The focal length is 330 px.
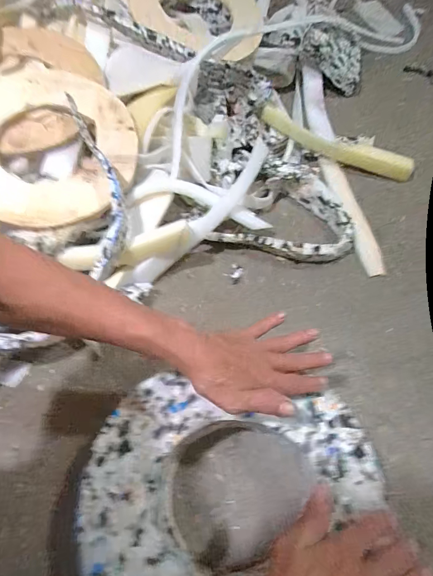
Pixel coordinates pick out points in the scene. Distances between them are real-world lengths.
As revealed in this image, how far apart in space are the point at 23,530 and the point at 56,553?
0.05 m

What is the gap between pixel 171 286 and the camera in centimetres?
56.7

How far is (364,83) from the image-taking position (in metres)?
0.82

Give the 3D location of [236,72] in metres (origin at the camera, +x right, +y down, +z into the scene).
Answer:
(0.044, -0.468, 0.725)

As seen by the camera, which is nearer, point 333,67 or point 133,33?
point 133,33

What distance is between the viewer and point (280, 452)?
1.429ft

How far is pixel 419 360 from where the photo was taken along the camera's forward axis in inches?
19.38

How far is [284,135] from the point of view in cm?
69.7

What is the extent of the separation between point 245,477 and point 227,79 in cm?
77.7

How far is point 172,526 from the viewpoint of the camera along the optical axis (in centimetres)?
39.4

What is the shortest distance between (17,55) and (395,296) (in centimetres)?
85.5

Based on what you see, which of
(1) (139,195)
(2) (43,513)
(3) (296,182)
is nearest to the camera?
(2) (43,513)

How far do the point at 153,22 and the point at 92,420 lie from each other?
879mm

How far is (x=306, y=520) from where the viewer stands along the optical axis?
0.28 metres

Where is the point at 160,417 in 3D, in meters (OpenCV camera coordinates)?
(-0.064, 0.150, 0.386)

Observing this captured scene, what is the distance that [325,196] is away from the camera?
2.028 ft

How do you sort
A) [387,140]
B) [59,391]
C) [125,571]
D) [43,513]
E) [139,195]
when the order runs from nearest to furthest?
[125,571] → [43,513] → [59,391] → [139,195] → [387,140]

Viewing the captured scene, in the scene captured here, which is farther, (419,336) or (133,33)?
(133,33)

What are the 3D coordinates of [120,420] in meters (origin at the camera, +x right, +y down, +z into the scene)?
(-0.111, 0.153, 0.386)

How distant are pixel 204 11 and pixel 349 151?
56.2 cm

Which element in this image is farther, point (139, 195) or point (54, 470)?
point (139, 195)

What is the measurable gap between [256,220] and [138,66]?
0.48m

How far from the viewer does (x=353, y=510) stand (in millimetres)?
330
